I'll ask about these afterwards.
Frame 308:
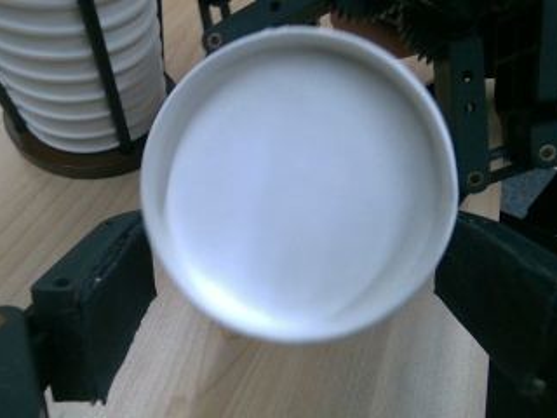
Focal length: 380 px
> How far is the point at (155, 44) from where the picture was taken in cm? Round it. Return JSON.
{"value_cm": 19}
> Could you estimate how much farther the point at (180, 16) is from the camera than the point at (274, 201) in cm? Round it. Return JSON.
{"value_cm": 24}
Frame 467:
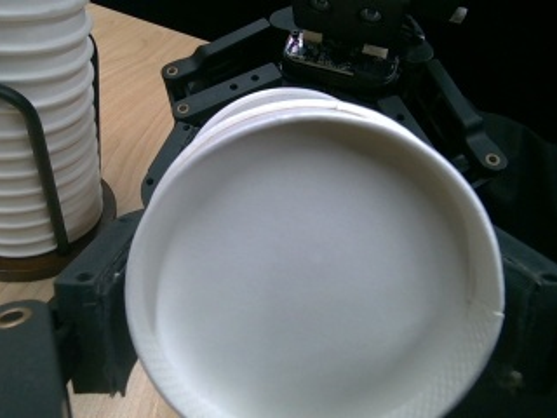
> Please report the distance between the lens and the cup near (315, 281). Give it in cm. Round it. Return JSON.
{"value_cm": 8}
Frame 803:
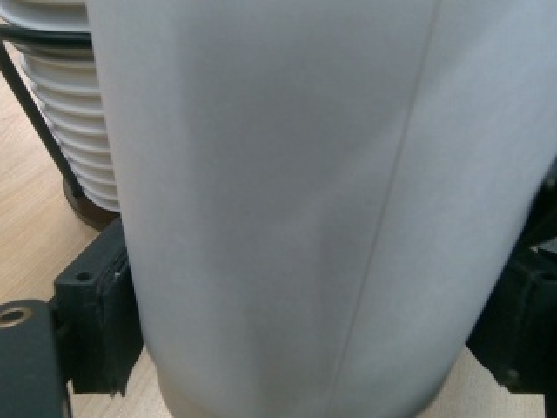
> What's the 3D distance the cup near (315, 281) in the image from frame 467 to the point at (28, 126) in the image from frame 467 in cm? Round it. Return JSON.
{"value_cm": 15}
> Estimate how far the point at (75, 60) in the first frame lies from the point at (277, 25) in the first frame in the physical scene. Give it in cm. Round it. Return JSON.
{"value_cm": 10}
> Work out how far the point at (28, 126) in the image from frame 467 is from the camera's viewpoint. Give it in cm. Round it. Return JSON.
{"value_cm": 16}
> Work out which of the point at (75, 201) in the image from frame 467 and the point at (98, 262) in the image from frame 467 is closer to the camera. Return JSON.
{"value": "point at (98, 262) in the image from frame 467"}
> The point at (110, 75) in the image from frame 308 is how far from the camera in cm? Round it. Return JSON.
{"value_cm": 17}
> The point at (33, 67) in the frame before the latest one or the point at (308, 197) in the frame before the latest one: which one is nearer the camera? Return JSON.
{"value": "point at (308, 197) in the frame before the latest one"}
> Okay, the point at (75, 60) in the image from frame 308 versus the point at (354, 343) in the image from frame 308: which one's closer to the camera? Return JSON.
{"value": "point at (75, 60) in the image from frame 308"}
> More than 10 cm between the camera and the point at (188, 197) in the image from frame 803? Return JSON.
{"value": false}
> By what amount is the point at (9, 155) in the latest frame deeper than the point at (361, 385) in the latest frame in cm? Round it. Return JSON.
{"value_cm": 20}
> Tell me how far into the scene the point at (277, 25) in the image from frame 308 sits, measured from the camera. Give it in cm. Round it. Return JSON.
{"value_cm": 12}
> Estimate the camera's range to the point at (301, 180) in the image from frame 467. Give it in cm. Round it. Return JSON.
{"value_cm": 7}
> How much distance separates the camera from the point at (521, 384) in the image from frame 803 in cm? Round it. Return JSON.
{"value_cm": 8}
